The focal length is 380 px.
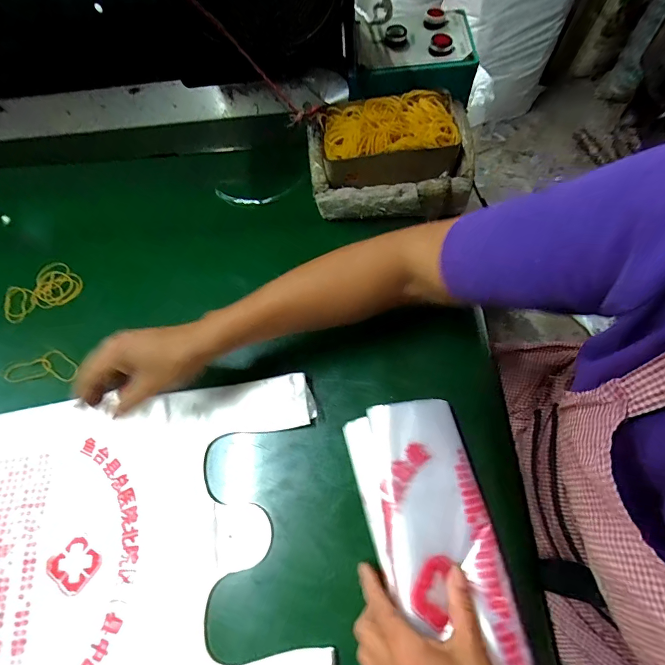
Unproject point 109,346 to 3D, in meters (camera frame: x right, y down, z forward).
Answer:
(-0.190, 0.012, 0.320)

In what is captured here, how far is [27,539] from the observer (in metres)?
0.363

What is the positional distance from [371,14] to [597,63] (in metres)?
1.623

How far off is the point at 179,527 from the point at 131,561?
50 millimetres

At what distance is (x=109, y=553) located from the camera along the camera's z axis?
1.181 feet

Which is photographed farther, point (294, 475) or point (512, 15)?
point (512, 15)

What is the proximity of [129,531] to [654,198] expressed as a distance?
481 millimetres

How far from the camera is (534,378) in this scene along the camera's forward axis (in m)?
0.511

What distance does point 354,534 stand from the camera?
360 millimetres

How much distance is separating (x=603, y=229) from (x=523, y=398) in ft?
1.121

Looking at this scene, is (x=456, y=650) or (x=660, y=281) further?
(x=456, y=650)

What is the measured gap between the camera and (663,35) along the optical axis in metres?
1.069

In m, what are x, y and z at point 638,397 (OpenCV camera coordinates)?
(0.186, 0.040, 0.229)

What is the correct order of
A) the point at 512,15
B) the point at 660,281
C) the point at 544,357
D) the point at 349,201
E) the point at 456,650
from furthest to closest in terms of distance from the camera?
1. the point at 512,15
2. the point at 544,357
3. the point at 349,201
4. the point at 456,650
5. the point at 660,281

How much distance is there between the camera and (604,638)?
381mm

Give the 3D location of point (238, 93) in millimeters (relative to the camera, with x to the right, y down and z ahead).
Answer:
(-129, -327, 513)

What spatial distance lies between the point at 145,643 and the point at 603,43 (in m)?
2.087

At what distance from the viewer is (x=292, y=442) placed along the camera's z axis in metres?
0.397

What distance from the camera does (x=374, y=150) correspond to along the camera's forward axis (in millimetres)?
453

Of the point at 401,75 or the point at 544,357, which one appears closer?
the point at 401,75

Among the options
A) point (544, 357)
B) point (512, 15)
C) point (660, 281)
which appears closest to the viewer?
point (660, 281)

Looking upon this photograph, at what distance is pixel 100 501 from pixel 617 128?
1700 millimetres

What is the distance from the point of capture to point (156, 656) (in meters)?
0.324
